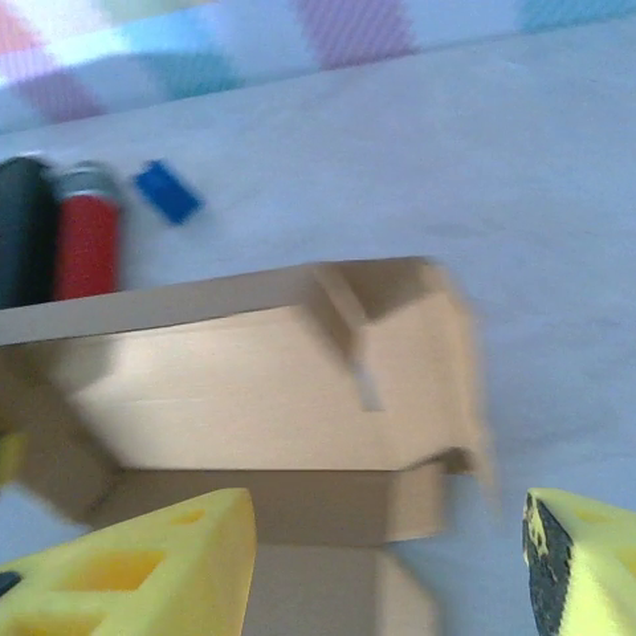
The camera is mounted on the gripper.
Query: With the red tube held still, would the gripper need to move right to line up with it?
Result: no
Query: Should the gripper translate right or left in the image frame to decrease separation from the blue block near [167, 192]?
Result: left
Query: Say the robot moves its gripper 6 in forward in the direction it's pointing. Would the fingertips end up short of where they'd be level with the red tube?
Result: yes
